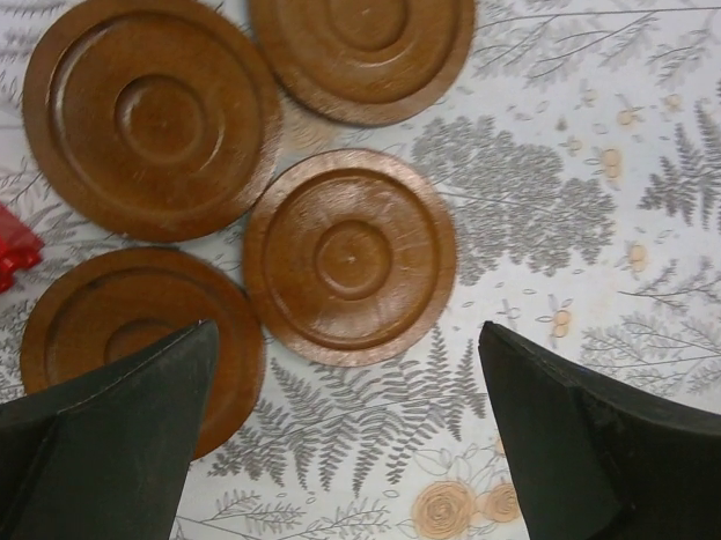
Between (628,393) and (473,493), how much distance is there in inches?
8.38

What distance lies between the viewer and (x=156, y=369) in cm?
10.3

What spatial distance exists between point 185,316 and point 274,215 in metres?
0.064

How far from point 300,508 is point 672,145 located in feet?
0.986

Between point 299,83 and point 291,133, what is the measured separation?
0.024 m

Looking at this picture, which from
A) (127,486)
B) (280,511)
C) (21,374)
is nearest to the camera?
(127,486)

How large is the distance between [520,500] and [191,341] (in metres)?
0.097

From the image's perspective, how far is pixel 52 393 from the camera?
3.29 inches

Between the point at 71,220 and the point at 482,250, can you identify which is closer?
the point at 71,220

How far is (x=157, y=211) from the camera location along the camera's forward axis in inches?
8.11

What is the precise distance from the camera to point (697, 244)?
0.922 feet

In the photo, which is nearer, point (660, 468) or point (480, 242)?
point (660, 468)

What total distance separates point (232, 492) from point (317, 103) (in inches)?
8.06

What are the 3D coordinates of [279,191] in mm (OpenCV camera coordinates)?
(-39, -37, 216)

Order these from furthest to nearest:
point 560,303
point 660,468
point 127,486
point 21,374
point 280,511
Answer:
point 560,303 > point 280,511 > point 21,374 > point 127,486 > point 660,468

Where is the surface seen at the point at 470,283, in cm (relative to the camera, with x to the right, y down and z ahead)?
(6.1, 0.8, 25.2)

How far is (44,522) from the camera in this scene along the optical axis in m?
0.067

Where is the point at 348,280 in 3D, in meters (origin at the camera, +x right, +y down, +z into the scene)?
(-0.006, 0.005, 0.232)

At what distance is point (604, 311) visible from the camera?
273mm

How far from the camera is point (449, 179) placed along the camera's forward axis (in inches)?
9.56

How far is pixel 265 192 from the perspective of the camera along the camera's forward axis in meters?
0.215

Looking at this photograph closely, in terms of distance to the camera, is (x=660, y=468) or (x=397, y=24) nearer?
(x=660, y=468)

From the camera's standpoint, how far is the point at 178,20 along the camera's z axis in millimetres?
198
